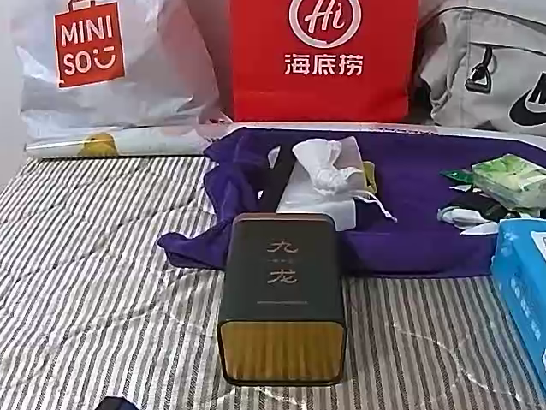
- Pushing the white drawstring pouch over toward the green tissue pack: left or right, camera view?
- right
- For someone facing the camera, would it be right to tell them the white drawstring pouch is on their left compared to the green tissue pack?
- no
